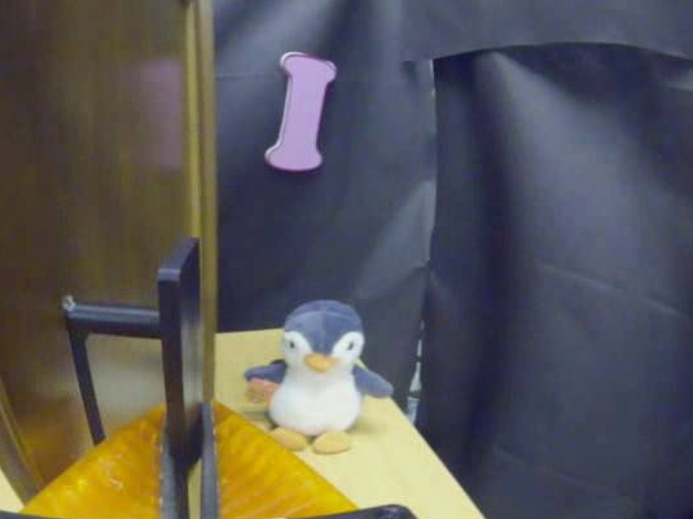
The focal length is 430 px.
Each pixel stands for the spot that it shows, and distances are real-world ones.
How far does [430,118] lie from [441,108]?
0.078 meters

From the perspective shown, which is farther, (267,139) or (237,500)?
(267,139)

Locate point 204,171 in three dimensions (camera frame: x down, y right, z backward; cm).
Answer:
(-8.2, -11.3, -31.3)

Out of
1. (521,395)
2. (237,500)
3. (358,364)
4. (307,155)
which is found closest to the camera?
(237,500)

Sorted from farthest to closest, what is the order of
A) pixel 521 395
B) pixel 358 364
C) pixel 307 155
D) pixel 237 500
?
pixel 307 155 > pixel 521 395 > pixel 358 364 > pixel 237 500

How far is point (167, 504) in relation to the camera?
79 millimetres

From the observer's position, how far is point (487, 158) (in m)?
0.824

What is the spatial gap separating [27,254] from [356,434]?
56.8cm

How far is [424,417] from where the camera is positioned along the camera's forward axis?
1125 mm

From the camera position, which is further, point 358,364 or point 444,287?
point 444,287

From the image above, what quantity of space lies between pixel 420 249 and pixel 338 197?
0.904 ft

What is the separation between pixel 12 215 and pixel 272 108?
0.842 m

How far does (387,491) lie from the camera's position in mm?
456

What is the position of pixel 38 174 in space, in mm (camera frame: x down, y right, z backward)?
(-30, -91, -96)

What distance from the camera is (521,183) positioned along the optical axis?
2.409 feet

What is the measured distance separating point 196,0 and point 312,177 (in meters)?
0.701

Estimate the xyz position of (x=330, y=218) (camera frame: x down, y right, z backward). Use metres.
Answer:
(-0.113, -0.036, -1.011)

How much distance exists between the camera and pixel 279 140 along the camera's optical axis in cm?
87.5

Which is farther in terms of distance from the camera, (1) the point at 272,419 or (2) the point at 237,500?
(1) the point at 272,419

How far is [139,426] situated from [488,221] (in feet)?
2.763

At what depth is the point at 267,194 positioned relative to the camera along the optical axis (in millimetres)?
912

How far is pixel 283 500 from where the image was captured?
8.7 centimetres

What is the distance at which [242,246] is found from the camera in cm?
93.0
